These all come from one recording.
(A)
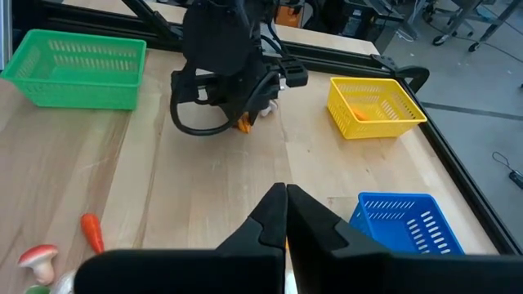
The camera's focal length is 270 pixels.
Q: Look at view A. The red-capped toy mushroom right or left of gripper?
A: Left
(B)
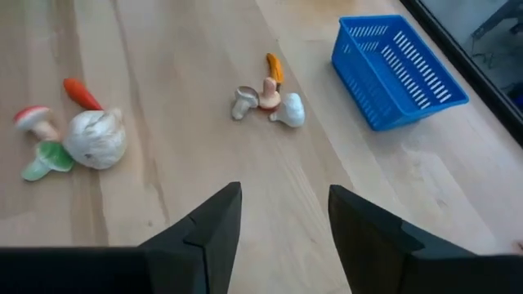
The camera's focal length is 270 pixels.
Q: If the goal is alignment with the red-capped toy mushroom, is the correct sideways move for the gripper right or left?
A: Left
